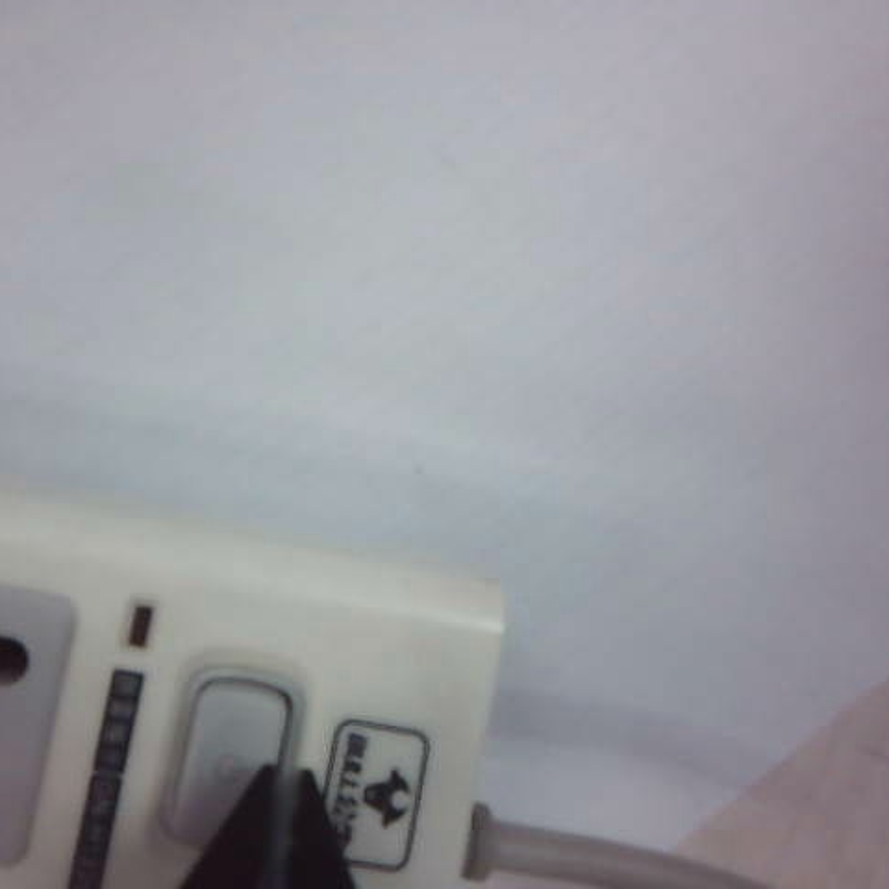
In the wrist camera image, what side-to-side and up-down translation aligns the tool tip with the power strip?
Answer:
Left by 1.3 inches; up by 0.1 inches
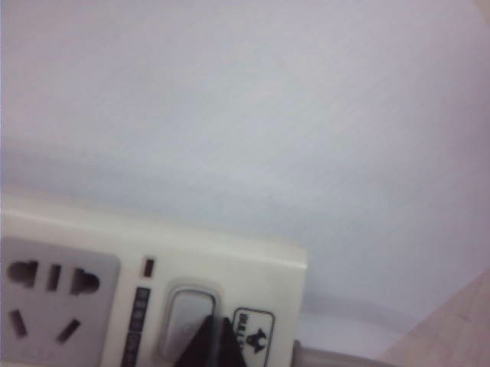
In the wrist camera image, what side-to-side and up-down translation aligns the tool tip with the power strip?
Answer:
Left by 1.3 inches; up by 0.2 inches
